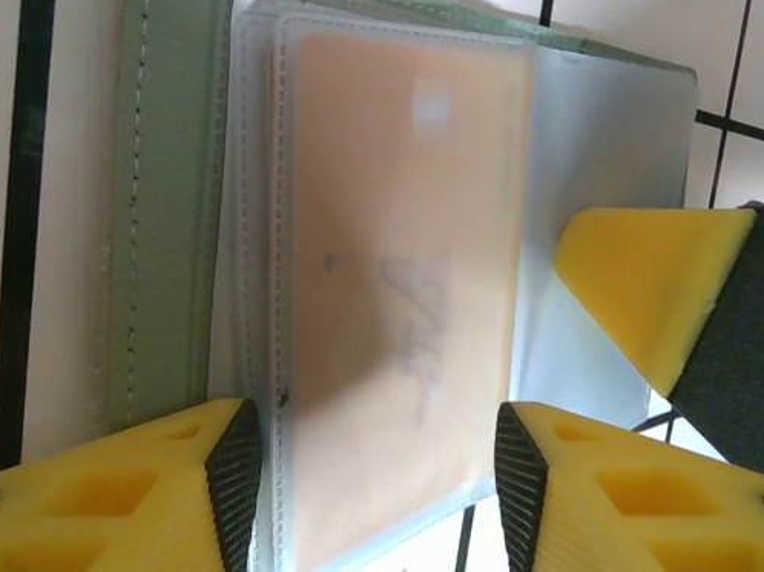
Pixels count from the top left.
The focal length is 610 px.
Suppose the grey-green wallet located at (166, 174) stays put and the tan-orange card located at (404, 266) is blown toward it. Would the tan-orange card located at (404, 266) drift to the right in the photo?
No
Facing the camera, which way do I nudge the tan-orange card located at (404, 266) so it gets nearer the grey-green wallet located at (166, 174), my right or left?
Right
